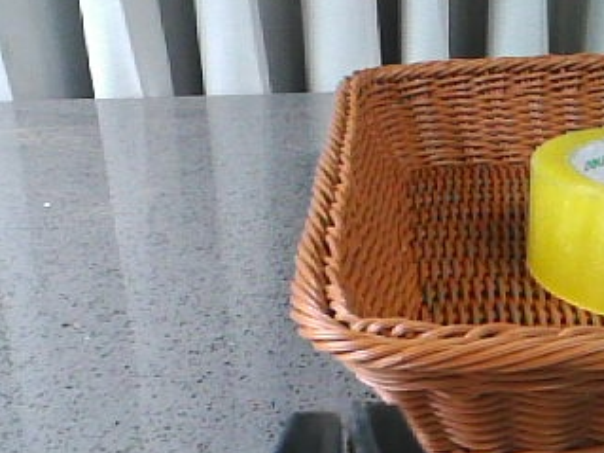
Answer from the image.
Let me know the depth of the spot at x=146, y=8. roughly 771 mm
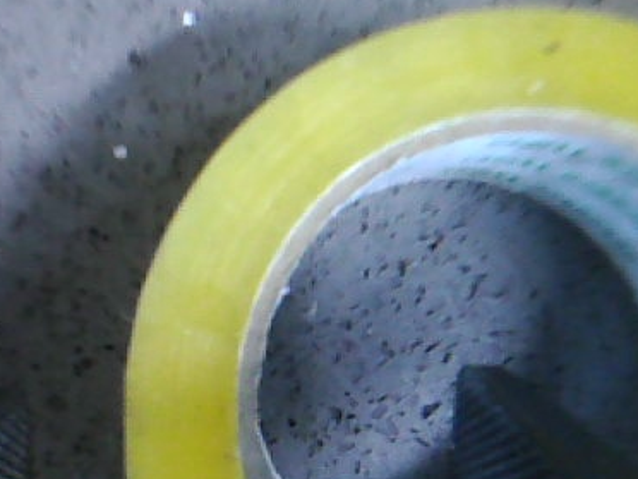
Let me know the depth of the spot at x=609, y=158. roughly 134 mm
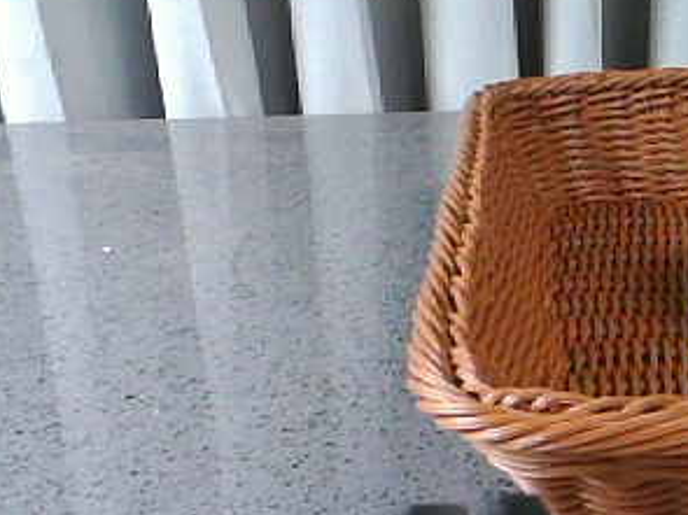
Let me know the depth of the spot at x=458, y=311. roughly 314 mm
